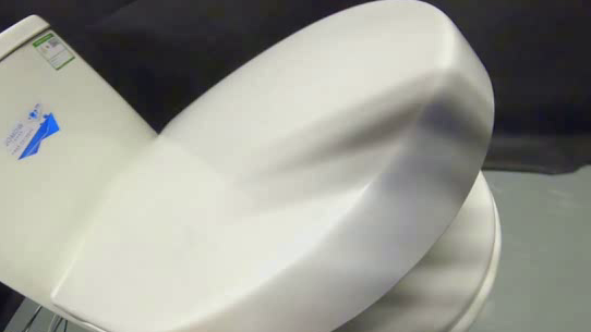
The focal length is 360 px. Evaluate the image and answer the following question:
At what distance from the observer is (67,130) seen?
411 millimetres

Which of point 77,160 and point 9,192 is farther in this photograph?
point 77,160

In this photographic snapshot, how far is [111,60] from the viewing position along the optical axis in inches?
29.06

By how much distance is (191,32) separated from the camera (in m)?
0.657

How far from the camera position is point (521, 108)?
59.9cm

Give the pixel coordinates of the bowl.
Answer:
(432, 304)

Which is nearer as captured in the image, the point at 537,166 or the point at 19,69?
the point at 19,69

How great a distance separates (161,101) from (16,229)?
55.5 cm

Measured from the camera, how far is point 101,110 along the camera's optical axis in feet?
1.533

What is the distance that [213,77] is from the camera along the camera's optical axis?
73.8 centimetres

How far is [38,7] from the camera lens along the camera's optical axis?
2.049 ft

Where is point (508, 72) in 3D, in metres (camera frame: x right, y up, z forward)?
(0.399, 0.218, 0.559)

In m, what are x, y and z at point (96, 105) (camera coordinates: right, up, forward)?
(-0.282, 0.115, 0.460)

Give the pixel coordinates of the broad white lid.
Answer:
(279, 184)

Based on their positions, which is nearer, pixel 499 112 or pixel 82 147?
pixel 82 147

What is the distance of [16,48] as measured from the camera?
1.150ft

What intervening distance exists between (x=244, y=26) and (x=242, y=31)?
0.040ft

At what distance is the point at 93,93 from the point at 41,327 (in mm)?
979
